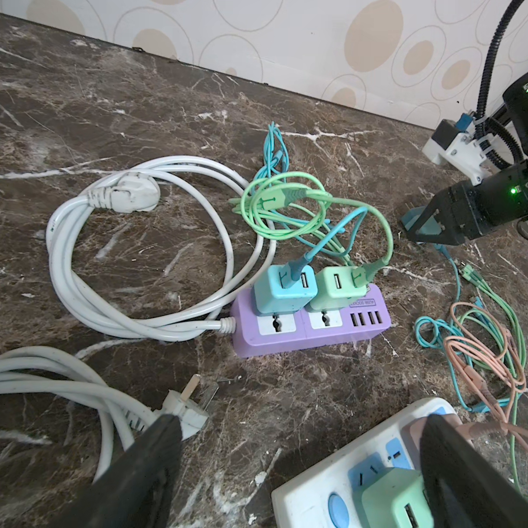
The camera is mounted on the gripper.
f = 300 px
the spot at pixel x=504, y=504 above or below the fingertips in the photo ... below
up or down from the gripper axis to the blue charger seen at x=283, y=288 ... down
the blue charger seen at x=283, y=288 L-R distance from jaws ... left 0.4 inches
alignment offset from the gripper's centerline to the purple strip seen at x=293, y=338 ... left 0.1 inches, then down 3.1 inches
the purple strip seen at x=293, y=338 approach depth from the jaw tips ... 5.4 inches
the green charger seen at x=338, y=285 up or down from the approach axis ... down
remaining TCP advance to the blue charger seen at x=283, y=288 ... 4.9 inches
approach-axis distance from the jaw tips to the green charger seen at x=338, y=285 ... 5.8 inches
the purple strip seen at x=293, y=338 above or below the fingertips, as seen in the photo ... above
